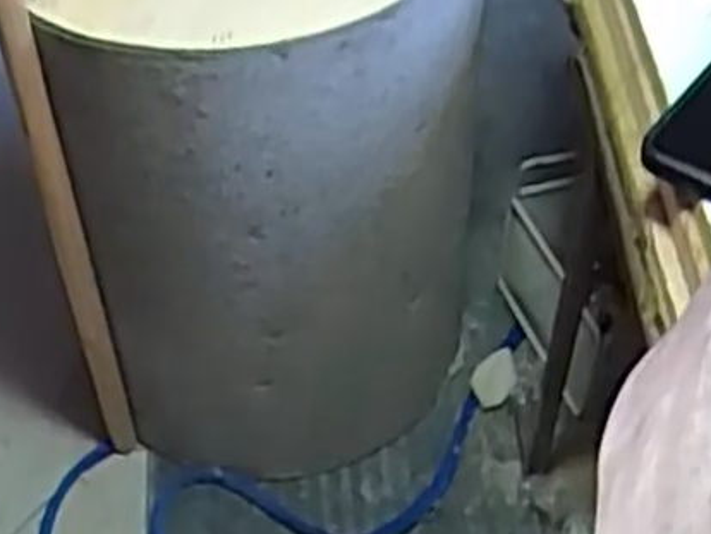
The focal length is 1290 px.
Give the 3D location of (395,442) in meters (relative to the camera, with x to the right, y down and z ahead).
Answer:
(0.030, 0.134, 0.996)

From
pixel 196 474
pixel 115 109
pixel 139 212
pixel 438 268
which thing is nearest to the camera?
pixel 115 109

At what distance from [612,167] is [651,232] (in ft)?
0.24

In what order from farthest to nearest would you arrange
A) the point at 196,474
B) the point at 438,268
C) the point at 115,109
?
1. the point at 196,474
2. the point at 438,268
3. the point at 115,109

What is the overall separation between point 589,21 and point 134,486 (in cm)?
49.3

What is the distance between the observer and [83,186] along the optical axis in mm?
726

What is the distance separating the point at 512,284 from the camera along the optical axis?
41.29 inches

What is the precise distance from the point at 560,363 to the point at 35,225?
0.42 metres

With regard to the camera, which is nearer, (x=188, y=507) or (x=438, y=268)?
(x=438, y=268)

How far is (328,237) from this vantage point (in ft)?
2.49

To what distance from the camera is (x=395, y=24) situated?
0.66 meters

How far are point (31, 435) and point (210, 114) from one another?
0.42 metres

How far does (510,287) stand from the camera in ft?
3.44

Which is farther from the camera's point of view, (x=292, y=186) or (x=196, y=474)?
(x=196, y=474)

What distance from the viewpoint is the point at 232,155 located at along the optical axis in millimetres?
695

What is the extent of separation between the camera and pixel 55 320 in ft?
3.32

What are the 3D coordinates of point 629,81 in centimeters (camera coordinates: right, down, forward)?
(13.4, -9.1, 65.1)

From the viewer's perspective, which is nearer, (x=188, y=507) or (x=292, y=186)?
(x=292, y=186)

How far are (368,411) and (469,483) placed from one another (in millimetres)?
91

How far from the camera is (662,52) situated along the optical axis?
0.99m

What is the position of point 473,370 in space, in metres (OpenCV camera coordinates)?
(0.091, 0.081, 1.024)

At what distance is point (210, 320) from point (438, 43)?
24.0 cm

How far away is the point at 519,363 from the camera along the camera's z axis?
3.353ft
